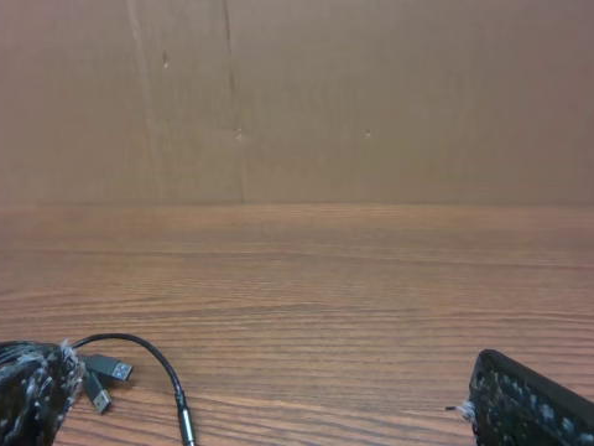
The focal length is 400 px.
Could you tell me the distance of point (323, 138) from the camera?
0.597 metres

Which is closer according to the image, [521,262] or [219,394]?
[219,394]

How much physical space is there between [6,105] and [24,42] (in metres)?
0.112

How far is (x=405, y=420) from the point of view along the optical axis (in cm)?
28.8

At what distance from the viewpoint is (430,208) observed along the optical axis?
23.74 inches

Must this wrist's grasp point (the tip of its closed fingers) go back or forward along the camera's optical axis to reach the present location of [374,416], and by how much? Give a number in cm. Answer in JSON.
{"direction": "forward", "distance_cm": 19.7}

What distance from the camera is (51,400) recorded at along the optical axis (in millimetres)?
81

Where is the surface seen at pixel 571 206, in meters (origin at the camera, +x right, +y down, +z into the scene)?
(0.392, -0.024, 0.590)

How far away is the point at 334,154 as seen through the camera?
60.6 cm

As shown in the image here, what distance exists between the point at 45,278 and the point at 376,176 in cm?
47.0

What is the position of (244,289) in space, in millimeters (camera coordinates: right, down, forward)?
(-58, 72, 438)

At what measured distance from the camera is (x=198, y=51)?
0.564 metres

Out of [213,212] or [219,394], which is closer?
[219,394]

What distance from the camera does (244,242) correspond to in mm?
536

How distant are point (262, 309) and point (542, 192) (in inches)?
17.91

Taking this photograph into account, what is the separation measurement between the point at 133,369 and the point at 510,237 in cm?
45.9

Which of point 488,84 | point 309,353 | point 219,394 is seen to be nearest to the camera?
point 219,394

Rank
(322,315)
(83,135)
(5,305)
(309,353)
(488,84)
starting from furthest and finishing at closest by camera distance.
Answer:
(83,135) > (488,84) > (5,305) > (322,315) > (309,353)

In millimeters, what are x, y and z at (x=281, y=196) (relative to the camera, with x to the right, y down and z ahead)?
(-25, -43, 644)

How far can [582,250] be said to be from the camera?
1.573 feet

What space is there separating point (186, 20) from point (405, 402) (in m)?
0.536

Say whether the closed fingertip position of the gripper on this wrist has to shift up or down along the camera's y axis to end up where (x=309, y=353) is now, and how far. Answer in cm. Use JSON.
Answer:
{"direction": "down", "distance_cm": 7.9}

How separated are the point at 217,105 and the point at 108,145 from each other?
20.1 cm

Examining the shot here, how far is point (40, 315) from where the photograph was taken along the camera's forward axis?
0.408 m

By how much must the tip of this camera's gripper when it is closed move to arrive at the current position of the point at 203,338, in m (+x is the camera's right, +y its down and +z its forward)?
(-0.082, 0.073, 0.274)

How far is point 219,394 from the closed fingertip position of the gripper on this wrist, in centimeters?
24.6

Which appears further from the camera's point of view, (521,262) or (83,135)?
(83,135)
